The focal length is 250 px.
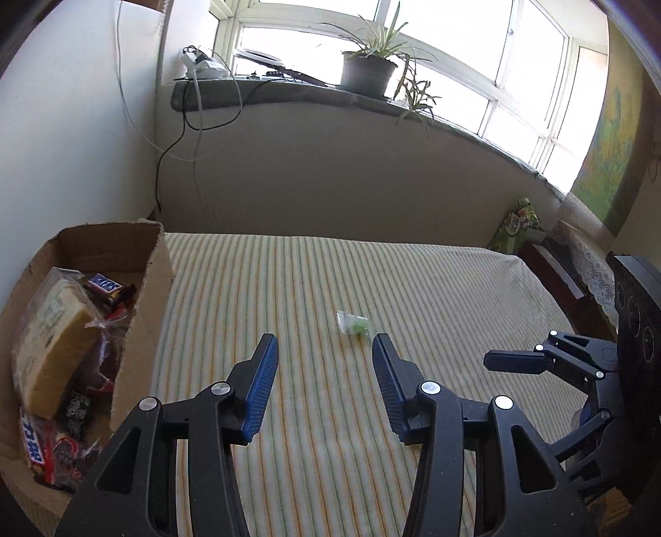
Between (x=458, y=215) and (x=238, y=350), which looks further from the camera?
(x=458, y=215)

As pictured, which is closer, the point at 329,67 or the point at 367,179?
the point at 367,179

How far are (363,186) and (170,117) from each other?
0.52 meters

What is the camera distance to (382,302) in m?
0.28

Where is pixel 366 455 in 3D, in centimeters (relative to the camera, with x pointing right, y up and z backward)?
(3.0, -13.3, -15.2)

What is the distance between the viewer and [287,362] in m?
0.20

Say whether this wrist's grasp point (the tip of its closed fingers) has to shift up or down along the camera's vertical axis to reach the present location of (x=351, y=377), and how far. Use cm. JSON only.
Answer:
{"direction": "down", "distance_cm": 5.2}

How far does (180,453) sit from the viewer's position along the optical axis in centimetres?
12.2

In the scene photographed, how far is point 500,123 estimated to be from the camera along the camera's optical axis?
121.4 centimetres

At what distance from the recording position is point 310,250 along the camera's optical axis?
31.5cm

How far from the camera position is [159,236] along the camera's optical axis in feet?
0.61

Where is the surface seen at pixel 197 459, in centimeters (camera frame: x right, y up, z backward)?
(-3.2, -4.6, -4.4)

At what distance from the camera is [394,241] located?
30.73 inches

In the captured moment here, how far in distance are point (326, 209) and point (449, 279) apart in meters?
0.41

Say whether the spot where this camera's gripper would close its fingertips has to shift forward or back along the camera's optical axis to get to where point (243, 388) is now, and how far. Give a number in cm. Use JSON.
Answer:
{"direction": "back", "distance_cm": 5.3}

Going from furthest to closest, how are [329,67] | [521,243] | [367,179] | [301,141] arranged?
[329,67] → [521,243] → [367,179] → [301,141]

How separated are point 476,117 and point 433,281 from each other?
1601mm

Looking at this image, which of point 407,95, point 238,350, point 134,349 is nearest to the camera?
point 134,349

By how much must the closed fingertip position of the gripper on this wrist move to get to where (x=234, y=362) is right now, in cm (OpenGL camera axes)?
(-7.5, -3.6, -6.0)

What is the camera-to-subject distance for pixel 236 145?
501 millimetres

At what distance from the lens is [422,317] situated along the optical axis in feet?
0.89

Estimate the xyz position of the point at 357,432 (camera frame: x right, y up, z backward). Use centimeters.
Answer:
(2.4, -12.0, -16.6)

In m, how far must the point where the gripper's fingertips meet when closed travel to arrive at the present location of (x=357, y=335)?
0.11

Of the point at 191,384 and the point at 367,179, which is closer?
the point at 191,384

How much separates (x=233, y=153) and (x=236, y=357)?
491mm

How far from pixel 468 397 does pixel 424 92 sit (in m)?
0.53

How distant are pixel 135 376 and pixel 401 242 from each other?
0.78 meters
